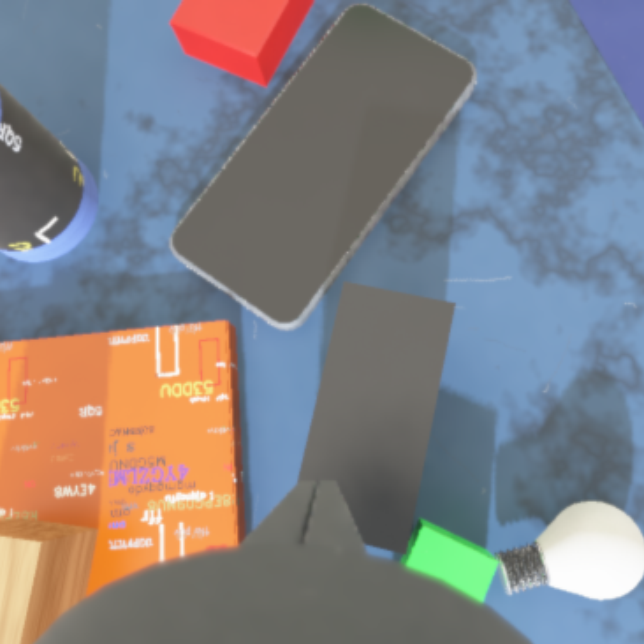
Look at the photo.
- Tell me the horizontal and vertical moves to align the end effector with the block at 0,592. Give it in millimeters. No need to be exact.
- left: 115 mm, down: 72 mm
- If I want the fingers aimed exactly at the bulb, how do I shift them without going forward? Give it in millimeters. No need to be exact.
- right: 91 mm, down: 68 mm
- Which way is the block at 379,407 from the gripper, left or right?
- right
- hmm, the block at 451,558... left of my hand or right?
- right
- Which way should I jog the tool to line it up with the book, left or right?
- left
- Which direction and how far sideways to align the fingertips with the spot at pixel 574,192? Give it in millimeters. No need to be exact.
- right: 110 mm
